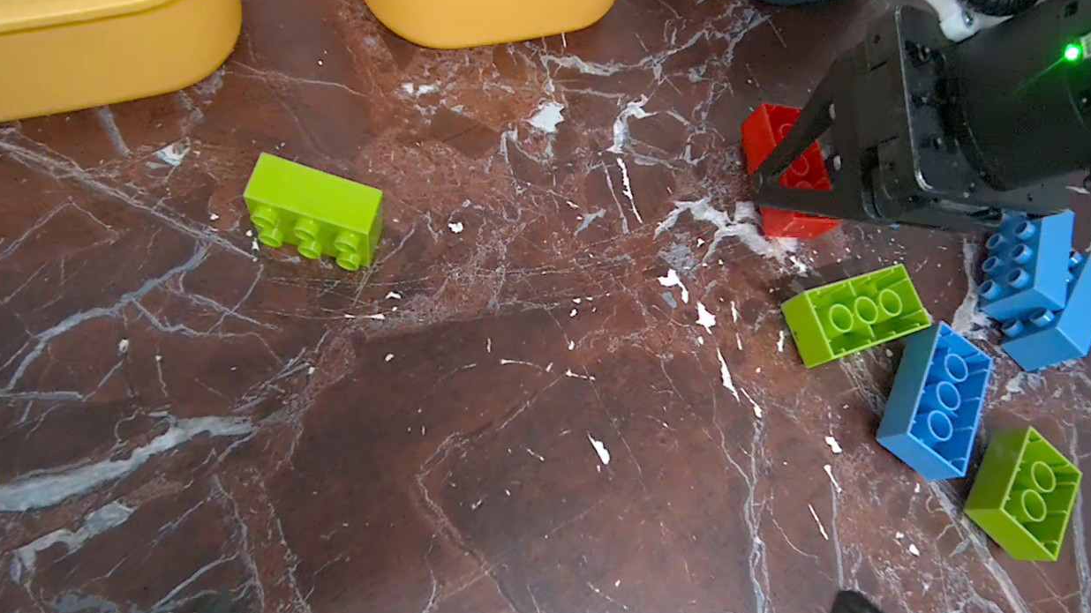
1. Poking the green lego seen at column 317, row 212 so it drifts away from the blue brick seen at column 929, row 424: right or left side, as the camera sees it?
right
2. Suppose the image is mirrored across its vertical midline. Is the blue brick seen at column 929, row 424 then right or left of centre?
left
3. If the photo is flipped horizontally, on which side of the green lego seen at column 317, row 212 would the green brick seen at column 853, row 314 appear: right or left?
left
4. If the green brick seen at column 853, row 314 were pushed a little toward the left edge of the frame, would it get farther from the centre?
no
